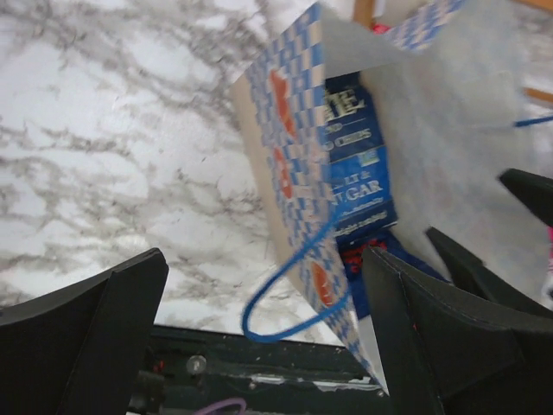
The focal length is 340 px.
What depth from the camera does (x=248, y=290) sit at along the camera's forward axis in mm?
504

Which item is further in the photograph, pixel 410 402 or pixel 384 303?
pixel 384 303

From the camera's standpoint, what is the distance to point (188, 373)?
501mm

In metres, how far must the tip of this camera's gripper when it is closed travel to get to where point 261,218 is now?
0.341

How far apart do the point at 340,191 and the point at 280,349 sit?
0.947ft

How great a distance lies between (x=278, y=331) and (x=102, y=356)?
462 mm

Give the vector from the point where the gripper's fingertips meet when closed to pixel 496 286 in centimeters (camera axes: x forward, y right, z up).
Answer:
(4.0, 12.9, -2.3)

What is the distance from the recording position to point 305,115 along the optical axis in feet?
0.736

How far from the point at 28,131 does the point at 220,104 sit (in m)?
0.231

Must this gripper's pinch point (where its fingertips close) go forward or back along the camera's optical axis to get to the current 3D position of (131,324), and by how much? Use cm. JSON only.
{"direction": "back", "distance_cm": 3.7}

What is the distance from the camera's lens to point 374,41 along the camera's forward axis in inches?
9.22

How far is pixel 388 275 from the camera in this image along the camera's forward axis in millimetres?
118

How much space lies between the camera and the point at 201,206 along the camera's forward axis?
46.5 cm

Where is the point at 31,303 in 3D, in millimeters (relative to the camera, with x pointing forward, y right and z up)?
(83, -62, -23)

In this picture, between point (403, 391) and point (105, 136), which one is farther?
point (105, 136)

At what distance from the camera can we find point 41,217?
416 millimetres

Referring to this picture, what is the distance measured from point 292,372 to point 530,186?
17.75 inches

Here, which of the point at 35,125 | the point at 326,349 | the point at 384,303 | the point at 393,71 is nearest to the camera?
the point at 384,303

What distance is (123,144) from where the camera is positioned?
16.76 inches

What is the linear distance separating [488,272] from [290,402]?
1.521ft

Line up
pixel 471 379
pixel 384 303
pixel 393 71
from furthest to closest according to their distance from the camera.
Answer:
pixel 393 71, pixel 384 303, pixel 471 379

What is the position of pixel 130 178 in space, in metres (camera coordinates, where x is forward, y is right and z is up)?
(0.435, -0.192, 0.043)

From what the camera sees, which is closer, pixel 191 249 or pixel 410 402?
pixel 410 402

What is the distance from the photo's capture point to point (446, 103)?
0.305 m

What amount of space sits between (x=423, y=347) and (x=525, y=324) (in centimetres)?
3.0

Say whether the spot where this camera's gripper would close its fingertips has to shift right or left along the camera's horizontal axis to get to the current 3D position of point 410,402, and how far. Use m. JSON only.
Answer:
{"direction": "right", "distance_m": 0.046}

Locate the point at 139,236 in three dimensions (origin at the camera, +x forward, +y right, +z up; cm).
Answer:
(45.0, -18.7, -3.2)
